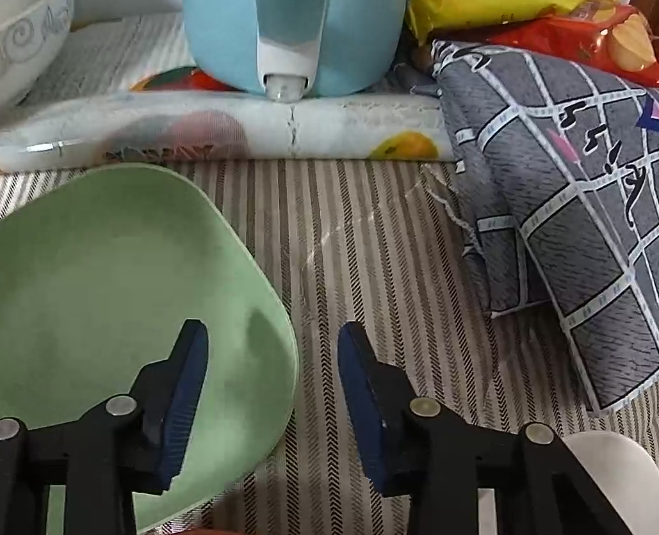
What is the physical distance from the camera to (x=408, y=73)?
0.245m

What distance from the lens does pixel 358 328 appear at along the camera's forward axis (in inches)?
4.43

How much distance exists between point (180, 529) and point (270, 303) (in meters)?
0.097

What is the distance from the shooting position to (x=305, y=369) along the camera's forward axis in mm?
158

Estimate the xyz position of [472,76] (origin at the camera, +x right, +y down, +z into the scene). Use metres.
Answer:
(0.071, -0.087, 0.162)

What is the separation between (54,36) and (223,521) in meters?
0.285

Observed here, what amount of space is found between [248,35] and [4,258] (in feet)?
0.546

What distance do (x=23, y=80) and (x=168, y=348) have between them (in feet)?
0.625

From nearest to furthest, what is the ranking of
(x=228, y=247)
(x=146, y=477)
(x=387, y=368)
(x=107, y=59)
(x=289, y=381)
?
(x=146, y=477) → (x=387, y=368) → (x=289, y=381) → (x=228, y=247) → (x=107, y=59)

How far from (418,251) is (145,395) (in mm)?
147

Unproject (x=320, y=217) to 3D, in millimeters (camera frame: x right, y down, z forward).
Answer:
(-4, -24, 193)

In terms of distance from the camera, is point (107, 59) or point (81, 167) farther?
point (107, 59)

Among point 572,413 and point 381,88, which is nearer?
point 572,413

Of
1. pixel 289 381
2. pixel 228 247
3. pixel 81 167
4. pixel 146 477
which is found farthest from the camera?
pixel 81 167

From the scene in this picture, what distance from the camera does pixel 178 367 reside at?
88mm

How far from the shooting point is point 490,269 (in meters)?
0.175

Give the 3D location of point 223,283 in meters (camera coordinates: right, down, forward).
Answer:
(-0.042, 0.007, 0.153)

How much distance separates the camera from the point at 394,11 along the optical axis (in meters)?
0.198

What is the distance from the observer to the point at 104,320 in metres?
0.150

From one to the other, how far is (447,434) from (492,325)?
12.0 cm

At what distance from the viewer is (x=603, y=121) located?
17.5cm

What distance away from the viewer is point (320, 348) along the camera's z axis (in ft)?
0.535
